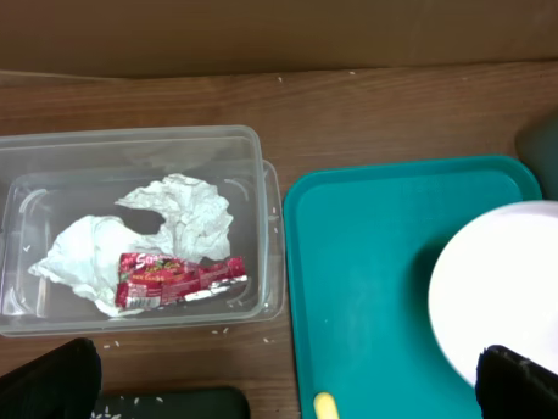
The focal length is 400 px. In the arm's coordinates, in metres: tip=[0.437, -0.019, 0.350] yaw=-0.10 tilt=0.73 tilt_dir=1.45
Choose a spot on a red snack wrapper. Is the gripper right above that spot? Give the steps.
Red snack wrapper: pixel (162, 280)
Spot straight below the gripper: (283, 338)
Gap right in the picture: about -0.128 m
Gap up in the picture: about 0.056 m
Picture right, in the arm's axes = (cos(yaw), sin(yaw)) = (cos(-0.10), sin(-0.10)) = (0.995, -0.100)
Picture up, in the arm's axes = (-sin(yaw), cos(yaw)) = (0.100, 0.995)
Move = gap right * picture right + gap up * picture up = -0.128 * (0.995, -0.100) + 0.056 * (0.100, 0.995) = (-0.122, 0.069) m
New position = tip + move = (0.437, -0.019) + (-0.122, 0.069) = (0.315, 0.050) m
Length of the move = sqrt((-0.122)^2 + 0.069^2) = 0.140 m
Lined up (within 0.02 m)? 0.140 >= 0.02, so no
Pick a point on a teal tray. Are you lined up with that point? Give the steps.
Teal tray: pixel (377, 217)
Spot straight below the gripper: (283, 338)
Gap right in the picture: about 0.108 m
Gap up in the picture: about 0.138 m
Picture right, in the arm's axes = (cos(yaw), sin(yaw)) = (cos(-0.10), sin(-0.10)) = (0.995, -0.100)
Picture up, in the arm's axes = (-sin(yaw), cos(yaw)) = (0.100, 0.995)
Move = gap right * picture right + gap up * picture up = 0.108 * (0.995, -0.100) + 0.138 * (0.100, 0.995) = (0.121, 0.127) m
New position = tip + move = (0.437, -0.019) + (0.121, 0.127) = (0.558, 0.108) m
Length of the move = sqrt(0.121^2 + 0.127^2) = 0.175 m
Lined up (within 0.02 m)? 0.175 >= 0.02, so no
